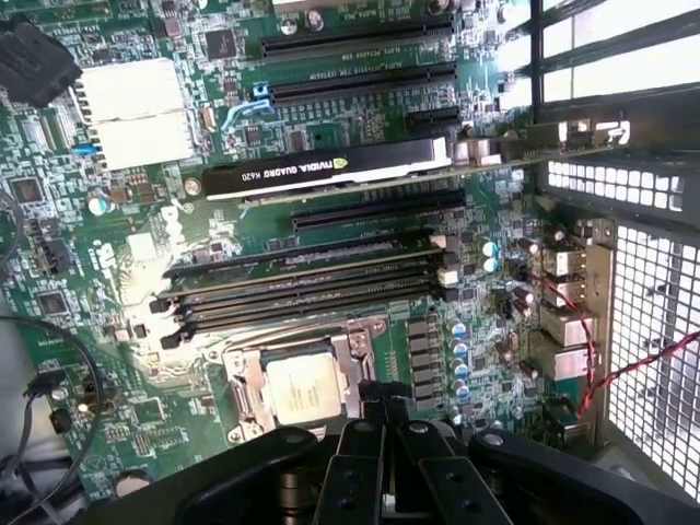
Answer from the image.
sensor-to-black graphics card at (329, 168) distance (centimetres): 15.1
the surface at (289, 387) to the black graphics card at (329, 168) straight line (centimetres): 14.4
range to the surface at (601, 483) (centimetres): 8.1
farther object (the surface at (284, 286) | the surface at (660, 96)): surface at (284, 286)
the cpu at (303, 387) z distance from camera (centimetres): 24.8
the surface at (159, 401) depth from viewpoint (centimetres): 25.0
the surface at (441, 391) depth from viewpoint (centimetres): 26.5
